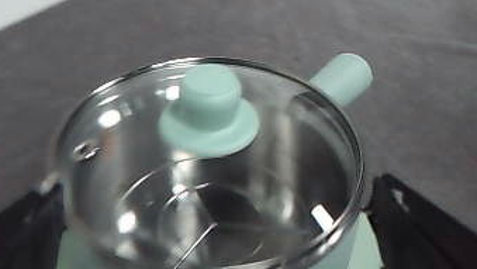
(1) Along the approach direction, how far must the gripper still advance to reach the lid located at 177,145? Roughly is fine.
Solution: Along where the gripper points, the separation between its tips and the lid located at 177,145 is 7in.
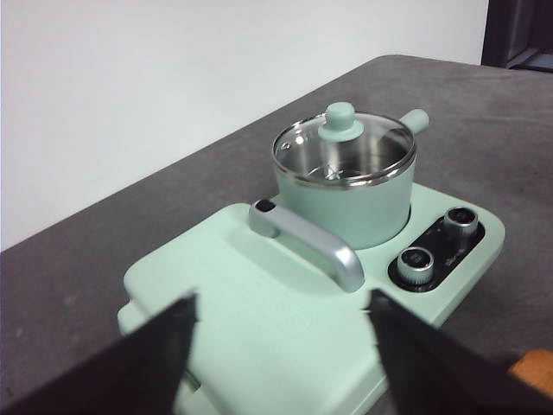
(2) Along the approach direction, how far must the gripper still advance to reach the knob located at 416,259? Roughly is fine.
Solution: Along where the gripper points, the separation between its tips and the knob located at 416,259 is 9in.
